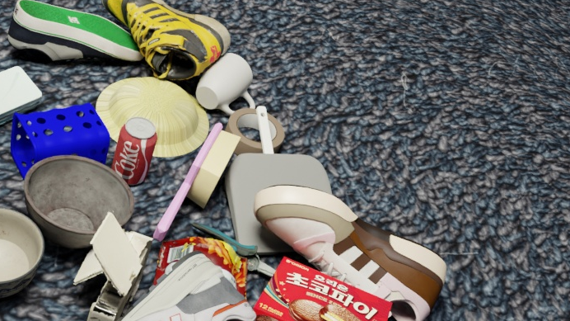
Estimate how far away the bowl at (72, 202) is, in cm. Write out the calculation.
Edge pixels: (25, 202), (134, 202)
Physical size ≈ 14.5 cm
Apparent size = 134 − 25 = 109 px
Focal length ≈ 760 px
Distance from the camera = focal length × physical size ÷ apparent size = 760 × 14.5 ÷ 109 = 101.1 cm
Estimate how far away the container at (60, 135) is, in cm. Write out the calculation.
Edge pixels: (11, 148), (108, 132)
Physical size ≈ 14.0 cm
Apparent size = √((108 − 11)² + (148 − 132)²) = 98 px
Distance from the camera = focal length × physical size ÷ apparent size = 760 × 14.0 ÷ 98 = 108.6 cm
